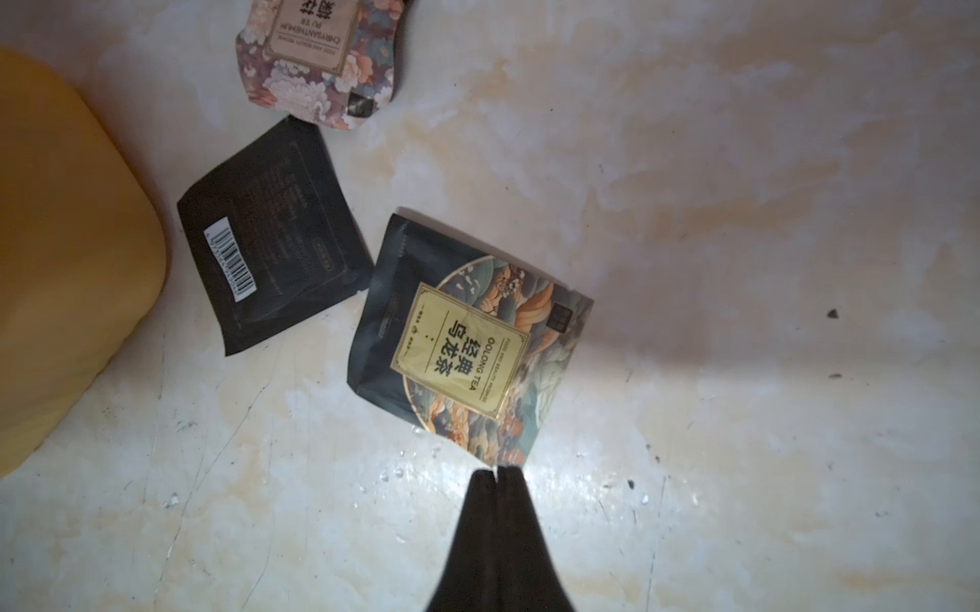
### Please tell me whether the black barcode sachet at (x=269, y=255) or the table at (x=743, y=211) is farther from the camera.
the black barcode sachet

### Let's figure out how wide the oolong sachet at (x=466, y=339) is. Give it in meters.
about 0.091 meters

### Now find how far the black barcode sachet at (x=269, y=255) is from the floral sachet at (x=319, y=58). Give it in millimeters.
about 84 millimeters

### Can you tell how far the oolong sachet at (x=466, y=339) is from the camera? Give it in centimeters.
about 14.6 centimeters

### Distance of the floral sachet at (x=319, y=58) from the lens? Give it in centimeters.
about 14.2 centimeters

